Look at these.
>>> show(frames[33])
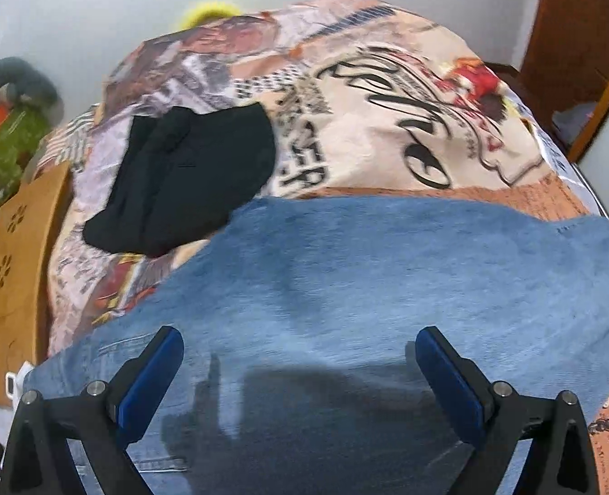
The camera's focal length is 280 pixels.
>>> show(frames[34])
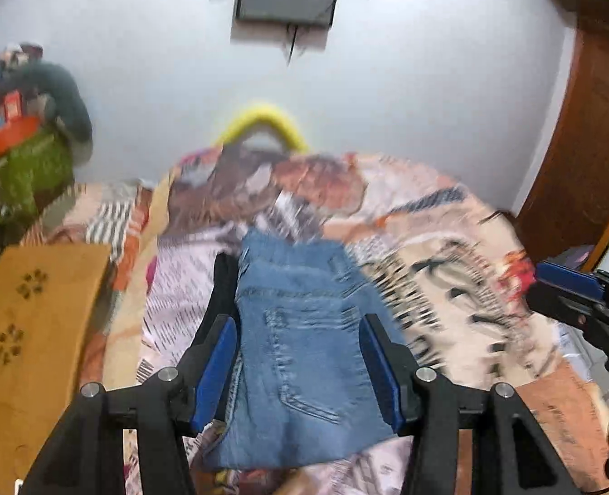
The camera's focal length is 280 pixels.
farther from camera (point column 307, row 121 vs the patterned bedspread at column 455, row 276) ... point column 307, row 121
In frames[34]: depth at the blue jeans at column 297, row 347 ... 29.1 centimeters
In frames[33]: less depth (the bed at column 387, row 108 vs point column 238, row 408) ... point column 238, row 408
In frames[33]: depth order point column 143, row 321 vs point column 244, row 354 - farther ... point column 143, row 321
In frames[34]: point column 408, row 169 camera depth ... 61.0 centimeters
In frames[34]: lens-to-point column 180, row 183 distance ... 50.6 centimeters
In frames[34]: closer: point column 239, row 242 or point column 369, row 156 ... point column 239, row 242
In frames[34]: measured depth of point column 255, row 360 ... 26.7 centimeters
